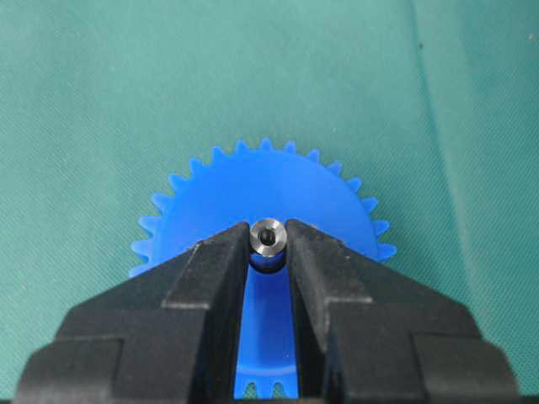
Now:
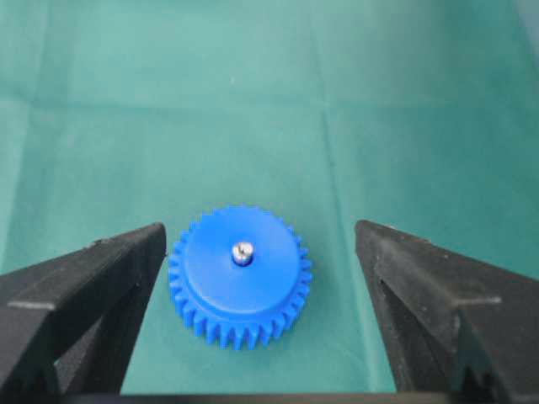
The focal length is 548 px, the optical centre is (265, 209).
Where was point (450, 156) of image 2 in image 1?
out of view
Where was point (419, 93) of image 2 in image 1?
out of view
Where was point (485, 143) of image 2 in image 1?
out of view
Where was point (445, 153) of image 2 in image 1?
out of view
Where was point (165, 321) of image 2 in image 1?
hidden
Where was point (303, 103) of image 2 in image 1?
out of view
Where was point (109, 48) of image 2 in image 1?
out of view
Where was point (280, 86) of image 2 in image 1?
out of view
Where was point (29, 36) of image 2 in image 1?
out of view
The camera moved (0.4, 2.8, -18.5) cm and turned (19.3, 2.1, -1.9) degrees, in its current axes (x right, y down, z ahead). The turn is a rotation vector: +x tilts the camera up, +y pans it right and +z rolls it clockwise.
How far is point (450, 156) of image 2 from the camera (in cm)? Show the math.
Match in image 1: out of view, so can't triangulate
Estimated depth ≈ 44.9 cm
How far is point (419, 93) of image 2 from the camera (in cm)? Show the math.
Match in image 1: out of view, so can't triangulate
Estimated depth ≈ 47.5 cm
